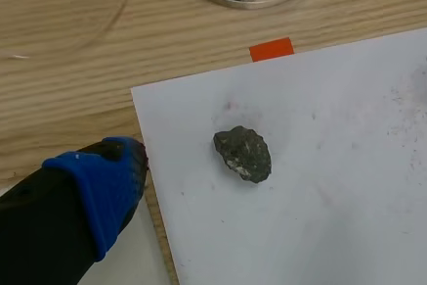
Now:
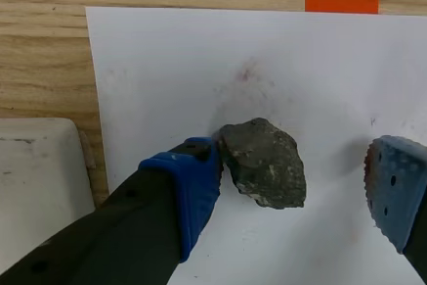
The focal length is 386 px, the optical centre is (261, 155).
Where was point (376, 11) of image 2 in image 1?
[293, 52]
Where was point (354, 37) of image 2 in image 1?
[285, 70]
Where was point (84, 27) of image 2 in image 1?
[130, 100]
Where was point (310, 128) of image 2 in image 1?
[275, 130]
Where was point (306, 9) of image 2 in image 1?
[253, 60]
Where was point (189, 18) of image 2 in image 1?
[188, 81]
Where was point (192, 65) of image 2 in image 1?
[196, 107]
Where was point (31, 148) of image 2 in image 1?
hidden
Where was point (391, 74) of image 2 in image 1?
[314, 85]
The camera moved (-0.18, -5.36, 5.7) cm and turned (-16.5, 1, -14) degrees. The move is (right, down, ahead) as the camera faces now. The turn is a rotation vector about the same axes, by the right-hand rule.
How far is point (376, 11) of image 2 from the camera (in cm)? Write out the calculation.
In image 1: (293, 52)
Lens distortion: small
With the camera's turn undone = (293, 52) rotated by (16.5, -1, 14) degrees = (332, -67)
Disparity in y = -67 - 11 = -78 px
Pixels from centre = -67 - 155 = -222 px
Depth = (focal length * move down - pixels from centre * move ahead) / disparity = (386 * (-5.36) - (-222) * 5.7) / (-78) = (-2068.96 - (-1265.4)) / (-78) = -803.56 / (-78) = 10.3 cm
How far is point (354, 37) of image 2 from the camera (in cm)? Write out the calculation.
In image 1: (285, 70)
Lens distortion: small
With the camera's turn undone = (285, 70) rotated by (16.5, -1, 14) degrees = (317, -48)
Disparity in y = -48 - 37 = -85 px
Pixels from centre = -48 - 155 = -203 px
Depth = (focal length * move down - pixels from centre * move ahead) / disparity = (386 * (-5.36) - (-203) * 5.7) / (-85) = (-2068.96 - (-1157.1)) / (-85) = -911.86 / (-85) = 10.7 cm
